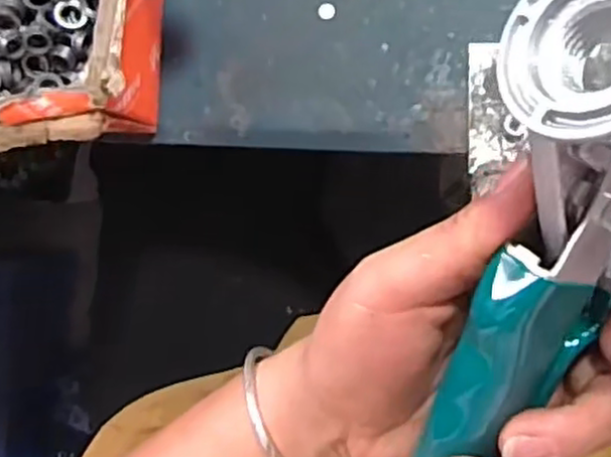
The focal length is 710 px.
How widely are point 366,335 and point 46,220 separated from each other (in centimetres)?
66.0

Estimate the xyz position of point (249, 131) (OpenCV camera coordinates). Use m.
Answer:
(-0.026, -0.047, 0.339)

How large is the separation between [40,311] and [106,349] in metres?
0.372

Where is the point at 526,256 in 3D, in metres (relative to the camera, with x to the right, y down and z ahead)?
(0.059, 0.007, 0.189)

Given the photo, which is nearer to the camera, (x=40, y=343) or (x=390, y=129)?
(x=390, y=129)

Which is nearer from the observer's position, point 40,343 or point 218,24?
point 218,24

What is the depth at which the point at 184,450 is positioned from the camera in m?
0.285

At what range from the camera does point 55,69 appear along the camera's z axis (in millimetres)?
290

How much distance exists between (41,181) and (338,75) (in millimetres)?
546

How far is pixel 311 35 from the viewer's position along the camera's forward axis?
33.8cm

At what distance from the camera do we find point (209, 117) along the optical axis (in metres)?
0.341

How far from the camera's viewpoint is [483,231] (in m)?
0.195

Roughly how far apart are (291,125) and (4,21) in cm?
12.9

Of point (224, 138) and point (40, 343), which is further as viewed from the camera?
point (40, 343)

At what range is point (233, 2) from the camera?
1.115ft

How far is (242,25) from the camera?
1.115 ft

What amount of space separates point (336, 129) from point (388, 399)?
0.149 metres

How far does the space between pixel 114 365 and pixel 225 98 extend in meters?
0.213

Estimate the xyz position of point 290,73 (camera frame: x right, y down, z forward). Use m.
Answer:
(-0.007, -0.074, 0.339)

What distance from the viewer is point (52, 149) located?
77.7 cm

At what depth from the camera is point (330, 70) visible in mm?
338
